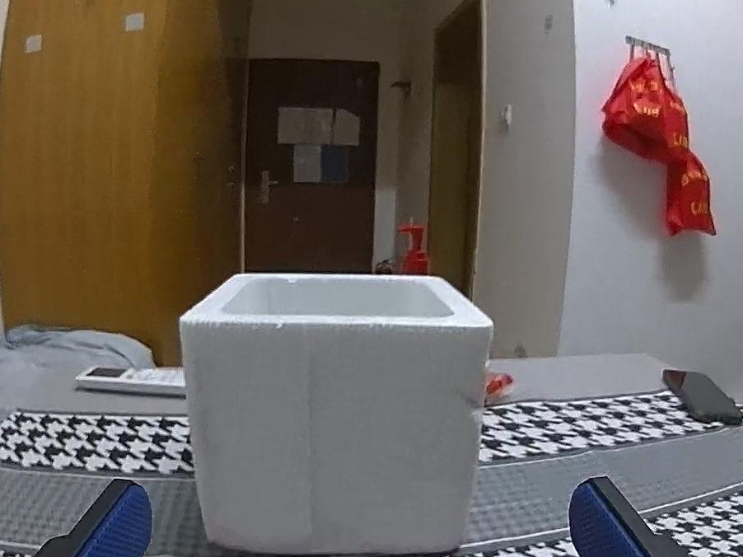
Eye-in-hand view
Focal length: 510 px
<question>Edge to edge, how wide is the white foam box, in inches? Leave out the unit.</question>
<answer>6.8</answer>
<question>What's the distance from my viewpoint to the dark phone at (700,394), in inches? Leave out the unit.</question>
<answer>22.2</answer>
